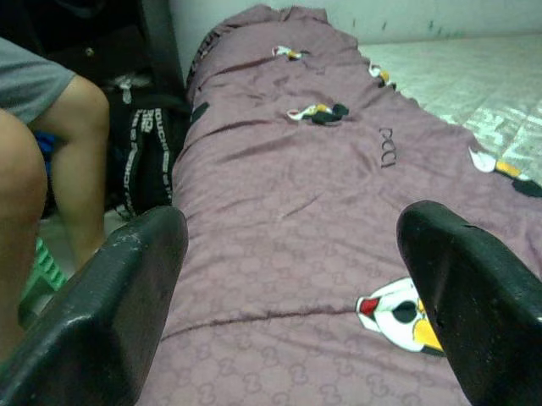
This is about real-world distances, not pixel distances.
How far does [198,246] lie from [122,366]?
0.323 meters

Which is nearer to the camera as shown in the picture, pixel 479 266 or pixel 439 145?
pixel 479 266

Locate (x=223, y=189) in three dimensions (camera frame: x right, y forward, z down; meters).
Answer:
(-0.067, 0.478, -0.018)

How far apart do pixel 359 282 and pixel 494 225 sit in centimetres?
17.9

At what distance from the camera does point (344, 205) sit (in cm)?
41.1

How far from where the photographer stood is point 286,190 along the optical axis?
0.453 meters

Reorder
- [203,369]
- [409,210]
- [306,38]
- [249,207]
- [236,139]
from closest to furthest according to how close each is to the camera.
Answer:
1. [409,210]
2. [203,369]
3. [249,207]
4. [236,139]
5. [306,38]

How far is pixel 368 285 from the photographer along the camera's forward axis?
0.304m

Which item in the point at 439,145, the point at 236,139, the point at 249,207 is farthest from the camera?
the point at 236,139

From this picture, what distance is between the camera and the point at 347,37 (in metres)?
1.138

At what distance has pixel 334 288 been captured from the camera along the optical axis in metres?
0.307

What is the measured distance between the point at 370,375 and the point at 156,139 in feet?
2.965

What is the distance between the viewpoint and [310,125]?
620 mm

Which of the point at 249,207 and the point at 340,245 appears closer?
the point at 340,245

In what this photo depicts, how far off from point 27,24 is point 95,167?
420mm

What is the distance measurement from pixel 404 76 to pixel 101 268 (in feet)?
3.388

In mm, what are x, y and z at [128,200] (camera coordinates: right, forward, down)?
(-427, 1018, -3)

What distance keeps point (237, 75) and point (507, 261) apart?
92.5cm

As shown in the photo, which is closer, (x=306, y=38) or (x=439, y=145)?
(x=439, y=145)

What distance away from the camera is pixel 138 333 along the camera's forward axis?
0.068 m

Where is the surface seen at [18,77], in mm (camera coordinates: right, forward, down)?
(-471, 637, -231)

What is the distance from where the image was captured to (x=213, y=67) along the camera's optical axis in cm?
97.0

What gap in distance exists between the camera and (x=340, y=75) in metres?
0.849
